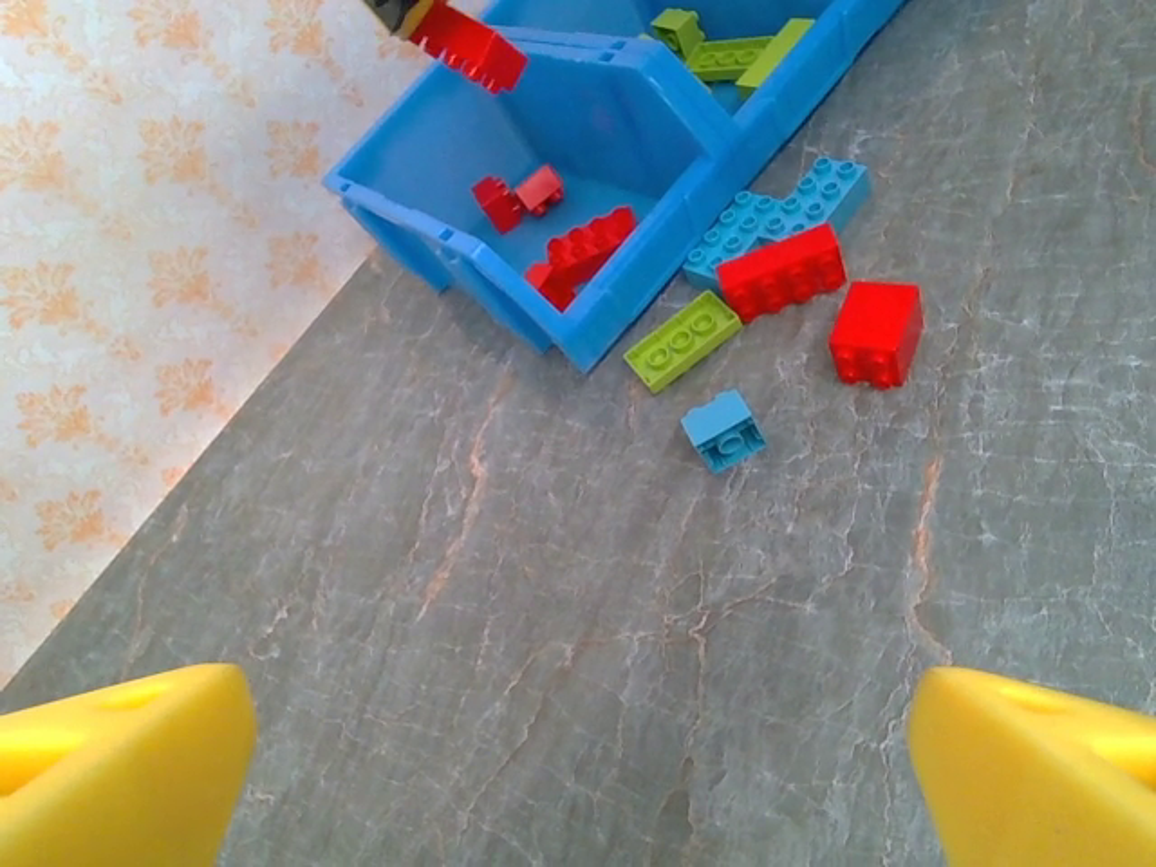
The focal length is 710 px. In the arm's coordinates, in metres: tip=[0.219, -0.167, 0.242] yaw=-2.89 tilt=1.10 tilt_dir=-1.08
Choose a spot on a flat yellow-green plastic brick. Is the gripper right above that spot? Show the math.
Flat yellow-green plastic brick: pixel (685, 342)
Going straight down, the gripper lands at: (845, 836)
Offset right in the picture ≈ -0.036 m
Offset up in the picture ≈ 0.253 m
Picture right, in the arm's axes = (cos(yaw), sin(yaw)) = (cos(-2.89), sin(-2.89)) = (-0.969, -0.249)
Picture up, in the arm's axes = (-sin(yaw), cos(yaw)) = (0.249, -0.969)
Move = offset right * picture right + offset up * picture up = -0.036 * (-0.969, -0.249) + 0.253 * (0.249, -0.969) = (0.098, -0.236) m
Goal = tip + move = (0.219, -0.167) + (0.098, -0.236) = (0.317, -0.403) m
Distance to move = sqrt(0.098^2 + (-0.236)^2) = 0.256 m
Lined up (within 0.02 m)? 0.256 >= 0.02, so no
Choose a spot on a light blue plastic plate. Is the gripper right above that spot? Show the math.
Light blue plastic plate: pixel (777, 215)
Going straight down, the gripper lands at: (845, 836)
Offset right in the picture ≈ 0.030 m, after correcting for the viewing angle (in raw pixels, the point is left of the landing spot)
Offset up in the picture ≈ 0.315 m
Picture right, in the arm's axes = (cos(yaw), sin(yaw)) = (cos(-2.89), sin(-2.89)) = (-0.969, -0.249)
Picture up, in the arm's axes = (-sin(yaw), cos(yaw)) = (0.249, -0.969)
Move = offset right * picture right + offset up * picture up = 0.030 * (-0.969, -0.249) + 0.315 * (0.249, -0.969) = (0.049, -0.313) m
Goal = tip + move = (0.219, -0.167) + (0.049, -0.313) = (0.268, -0.480) m
Distance to move = sqrt(0.049^2 + (-0.313)^2) = 0.317 m
Lined up (within 0.02 m)? 0.317 >= 0.02, so no
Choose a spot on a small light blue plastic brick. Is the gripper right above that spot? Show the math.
Small light blue plastic brick: pixel (723, 432)
Going straight down, the gripper lands at: (845, 836)
Offset right in the picture ≈ -0.018 m
Offset up in the picture ≈ 0.171 m
Picture right, in the arm's axes = (cos(yaw), sin(yaw)) = (cos(-2.89), sin(-2.89)) = (-0.969, -0.249)
Picture up, in the arm's axes = (-sin(yaw), cos(yaw)) = (0.249, -0.969)
Move = offset right * picture right + offset up * picture up = -0.018 * (-0.969, -0.249) + 0.171 * (0.249, -0.969) = (0.060, -0.161) m
Goal = tip + move = (0.219, -0.167) + (0.060, -0.161) = (0.279, -0.328) m
Distance to move = sqrt(0.060^2 + (-0.161)^2) = 0.172 m
Lined up (within 0.02 m)? 0.172 >= 0.02, so no
